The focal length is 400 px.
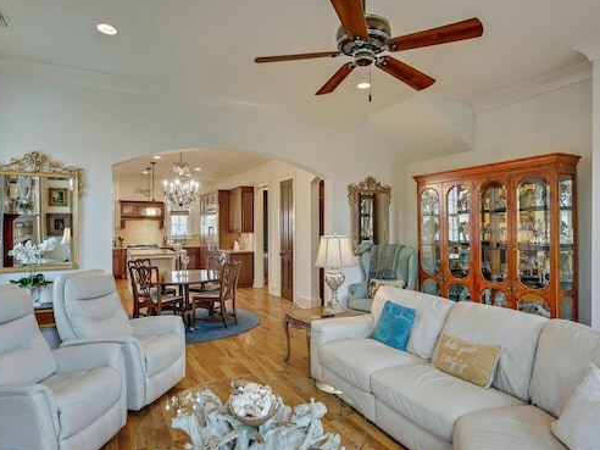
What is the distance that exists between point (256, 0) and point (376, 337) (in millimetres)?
2717

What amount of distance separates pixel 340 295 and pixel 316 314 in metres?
1.74

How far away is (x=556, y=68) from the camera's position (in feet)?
13.2

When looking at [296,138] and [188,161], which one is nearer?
[296,138]

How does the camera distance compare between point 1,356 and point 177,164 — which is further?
point 177,164

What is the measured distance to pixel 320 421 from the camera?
183 centimetres

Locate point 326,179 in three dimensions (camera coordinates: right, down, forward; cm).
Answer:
(37, -64, 575)

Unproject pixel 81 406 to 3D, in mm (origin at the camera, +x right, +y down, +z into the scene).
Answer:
(-1257, 1043, 2255)

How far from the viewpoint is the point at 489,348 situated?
248cm

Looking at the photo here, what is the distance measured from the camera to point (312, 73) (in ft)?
13.4

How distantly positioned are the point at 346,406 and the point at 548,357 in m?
1.13

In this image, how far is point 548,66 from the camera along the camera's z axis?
3.98 meters

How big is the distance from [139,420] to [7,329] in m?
1.11

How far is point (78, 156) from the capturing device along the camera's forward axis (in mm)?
4158

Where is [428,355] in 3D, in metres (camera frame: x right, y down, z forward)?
(0.94, 0.96, 2.93)

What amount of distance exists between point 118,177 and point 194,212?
2376 millimetres

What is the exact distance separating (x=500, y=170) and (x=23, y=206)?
16.2 feet

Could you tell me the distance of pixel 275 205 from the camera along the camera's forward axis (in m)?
8.56

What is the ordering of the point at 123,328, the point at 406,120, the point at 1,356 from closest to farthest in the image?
the point at 1,356, the point at 123,328, the point at 406,120

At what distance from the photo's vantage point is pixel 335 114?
542cm

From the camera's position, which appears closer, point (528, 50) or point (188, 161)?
point (528, 50)

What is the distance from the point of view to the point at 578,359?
2.03 meters

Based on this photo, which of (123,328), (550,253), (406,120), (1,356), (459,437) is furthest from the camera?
(406,120)
